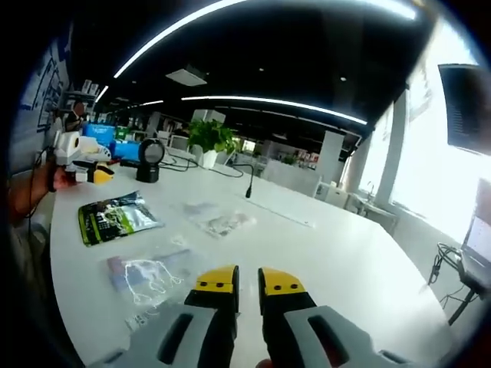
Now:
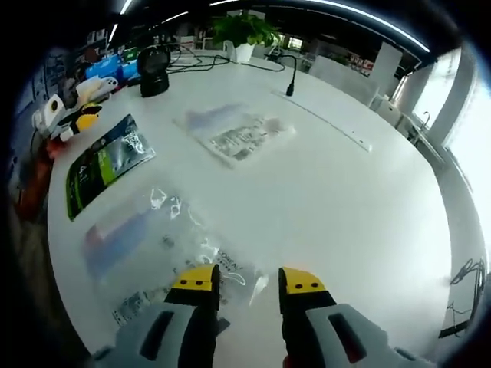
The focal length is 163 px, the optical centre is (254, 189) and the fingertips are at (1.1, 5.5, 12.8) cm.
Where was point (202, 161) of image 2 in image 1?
[199, 235]
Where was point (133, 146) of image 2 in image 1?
[146, 215]
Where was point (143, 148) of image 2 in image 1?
[154, 218]
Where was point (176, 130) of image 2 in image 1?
[175, 213]
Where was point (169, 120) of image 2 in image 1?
[167, 205]
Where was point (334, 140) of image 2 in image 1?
[284, 224]
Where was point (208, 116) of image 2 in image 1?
[196, 208]
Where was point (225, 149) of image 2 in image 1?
[212, 229]
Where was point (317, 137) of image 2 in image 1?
[271, 223]
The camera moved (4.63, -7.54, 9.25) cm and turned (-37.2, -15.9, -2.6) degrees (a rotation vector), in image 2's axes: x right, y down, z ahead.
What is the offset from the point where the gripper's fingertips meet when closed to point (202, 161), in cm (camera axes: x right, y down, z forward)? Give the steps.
Same point in image 1: (199, 235)
Lens distortion: small
Corrected for the turn = (199, 235) rotated by (37.2, 15.9, 2.6) degrees = (247, 123)
Disparity in x = 247 - 202 = 45 px
Pixels from centre = 247 - 254 = -7 px
Depth = (focal length * move right - pixels from centre * move ahead) / disparity = (163 * 4.63 - (-7) * 9.25) / 45 = (754.69 - (-64.75)) / 45 = 819.44 / 45 = 18.2 cm
Right of the camera ~ -6.2 cm
Down from the camera ~ -3.3 cm
From the fingertips = (right, down, depth) - fingertips = (-6.2, -3.3, 18.2) - (1.1, 5.5, 12.8) = (-7.3, -8.8, 5.4) cm
If I closed now, would that point be between the fingertips? no
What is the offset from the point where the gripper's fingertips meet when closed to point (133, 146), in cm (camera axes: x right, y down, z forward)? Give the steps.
Same point in image 1: (146, 215)
Lens distortion: too large to triangulate
Depth ~ 17.5 cm
Right of the camera ~ -17.1 cm
Down from the camera ~ -5.9 cm
From the fingertips = (right, down, depth) - fingertips = (-17.1, -5.9, 17.5) - (1.1, 5.5, 12.8) = (-18.2, -11.4, 4.7) cm
If I closed now, would that point be between the fingertips? no
